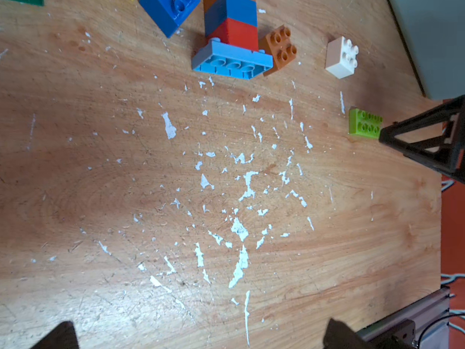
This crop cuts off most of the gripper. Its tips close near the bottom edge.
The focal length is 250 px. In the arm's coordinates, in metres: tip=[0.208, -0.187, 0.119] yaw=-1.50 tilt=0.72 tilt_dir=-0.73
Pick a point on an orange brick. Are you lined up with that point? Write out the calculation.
Orange brick: at (275, 43)
Spot straight below the gripper: (122, 266)
Offset right in the picture ≈ 0.133 m
Offset up in the picture ≈ 0.181 m
Picture right, in the arm's axes = (cos(yaw), sin(yaw)) = (cos(-1.50), sin(-1.50)) = (0.071, -0.997)
Picture up, in the arm's axes = (-sin(yaw), cos(yaw)) = (0.997, 0.071)
Move = offset right * picture right + offset up * picture up = 0.133 * (0.071, -0.997) + 0.181 * (0.997, 0.071) = (0.190, -0.120) m
Goal = tip + move = (0.208, -0.187) + (0.190, -0.120) = (0.398, -0.307) m
Distance to move = sqrt(0.190^2 + (-0.120)^2) = 0.225 m
Lined up (within 0.02 m)? 0.225 >= 0.02, so no
